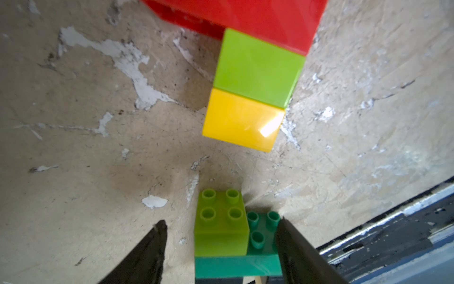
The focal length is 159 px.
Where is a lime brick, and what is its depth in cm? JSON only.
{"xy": [220, 236], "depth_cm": 9.0}
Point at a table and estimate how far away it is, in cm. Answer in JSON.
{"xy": [73, 123], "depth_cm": 9.5}
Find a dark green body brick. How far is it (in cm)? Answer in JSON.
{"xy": [262, 229], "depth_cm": 11.2}
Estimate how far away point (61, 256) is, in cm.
13.3
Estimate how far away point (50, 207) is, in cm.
11.5
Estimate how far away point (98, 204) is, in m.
0.116
